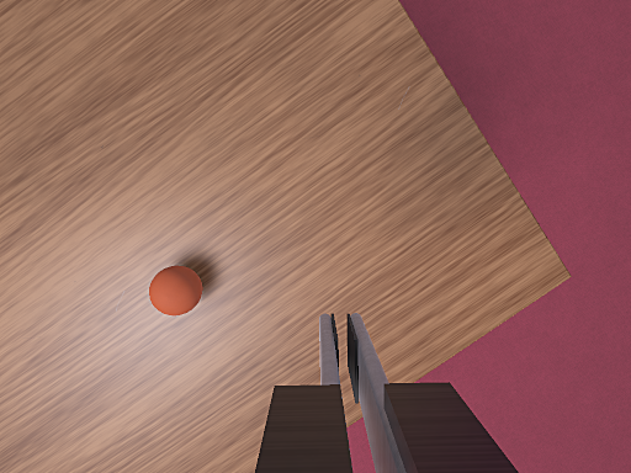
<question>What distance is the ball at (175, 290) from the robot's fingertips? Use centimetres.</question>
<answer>approximately 15.8 cm</answer>
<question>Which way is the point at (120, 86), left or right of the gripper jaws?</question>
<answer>left</answer>
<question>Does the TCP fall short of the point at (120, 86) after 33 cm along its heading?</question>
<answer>no</answer>
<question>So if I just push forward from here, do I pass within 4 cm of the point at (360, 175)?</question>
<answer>no</answer>
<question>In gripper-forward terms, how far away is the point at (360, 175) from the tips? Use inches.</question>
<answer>approximately 5.8 in</answer>
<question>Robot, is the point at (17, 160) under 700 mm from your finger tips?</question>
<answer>yes</answer>
